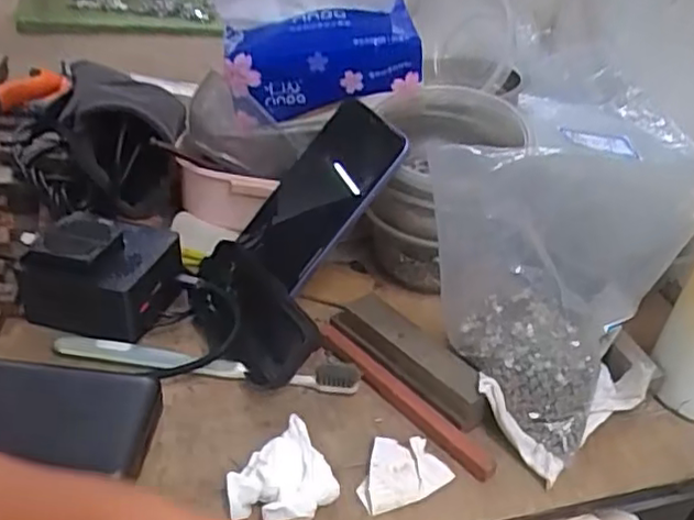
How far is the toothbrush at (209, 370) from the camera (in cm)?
42.7
